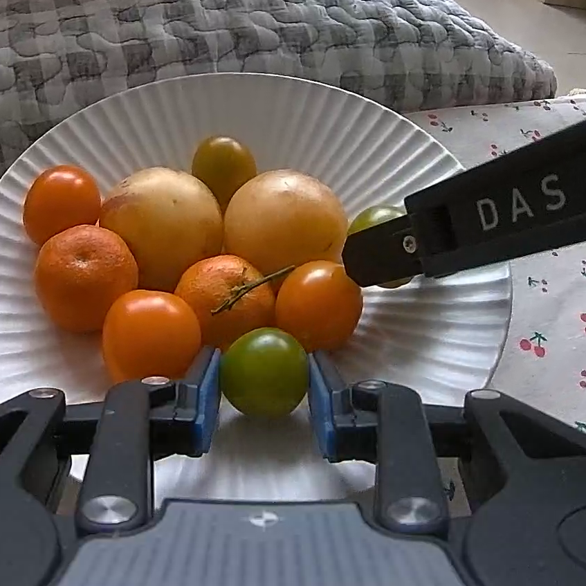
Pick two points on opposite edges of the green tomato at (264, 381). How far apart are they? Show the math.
Actual size ≈ 2.6 cm
Opposite edges: (264, 328), (264, 418)
Apparent size = 418 - 328 = 90 px
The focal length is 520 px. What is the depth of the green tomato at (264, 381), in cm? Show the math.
Distance from the camera = focal length × actual size / apparent size = 520 × 2.6 / 90 = 15.0 cm
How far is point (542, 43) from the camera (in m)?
1.293
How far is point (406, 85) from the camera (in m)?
0.310
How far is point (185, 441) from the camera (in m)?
0.102
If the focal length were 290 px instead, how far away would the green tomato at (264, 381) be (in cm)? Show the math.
Distance from the camera = focal length × actual size / apparent size = 290 × 2.6 / 90 = 8.4 cm
